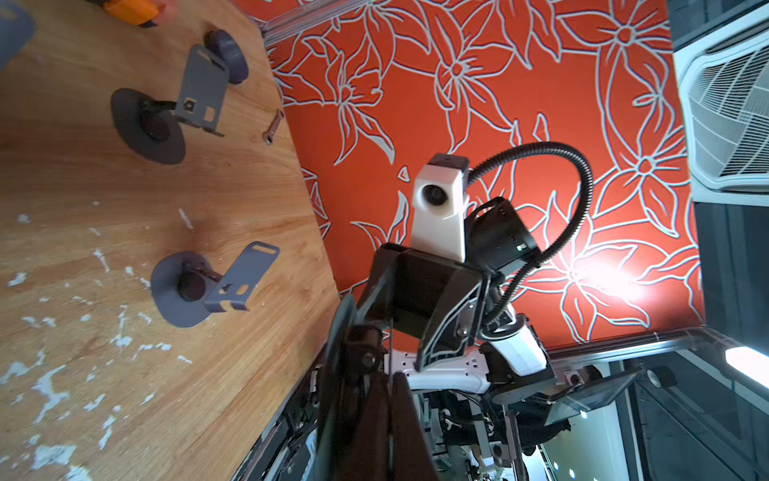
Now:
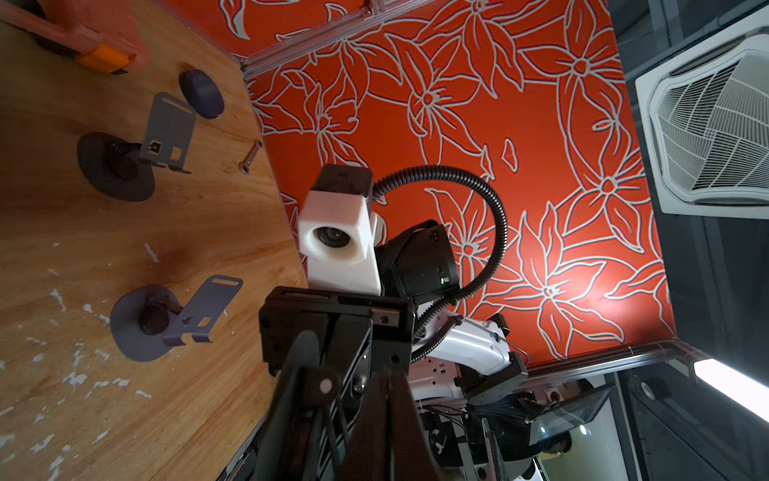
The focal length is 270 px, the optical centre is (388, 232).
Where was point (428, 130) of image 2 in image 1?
[456, 103]
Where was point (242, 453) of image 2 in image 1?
[274, 421]
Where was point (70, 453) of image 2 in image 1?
[121, 413]
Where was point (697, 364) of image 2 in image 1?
[728, 352]
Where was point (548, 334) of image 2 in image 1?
[571, 317]
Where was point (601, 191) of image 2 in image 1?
[637, 172]
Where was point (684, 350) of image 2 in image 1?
[713, 338]
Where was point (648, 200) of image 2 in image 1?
[687, 181]
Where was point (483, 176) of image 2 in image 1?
hidden
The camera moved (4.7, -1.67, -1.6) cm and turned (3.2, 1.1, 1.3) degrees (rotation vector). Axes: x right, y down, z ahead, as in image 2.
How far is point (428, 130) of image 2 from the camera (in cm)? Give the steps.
Match in image 1: (456, 103)
Lens distortion: small
Without the rotation = (456, 103) rotated by (-3.2, -1.1, -1.3) degrees = (446, 120)
Disparity in x = 446 − 428 = 18 px
Pixels from centre = 446 − 388 = 58 px
Depth = (focal length × move right − pixels from centre × move ahead) / disparity = (270 × 4.7 − 58 × (-1.6)) / 18 = (1269 − (-92.8)) / 18 = 1361.8 / 18 = 75.7 cm
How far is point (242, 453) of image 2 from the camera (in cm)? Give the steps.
Match in image 1: (274, 421)
Lens distortion: small, but non-square pixels can throw off triangulation
Depth ≈ 41.0 cm
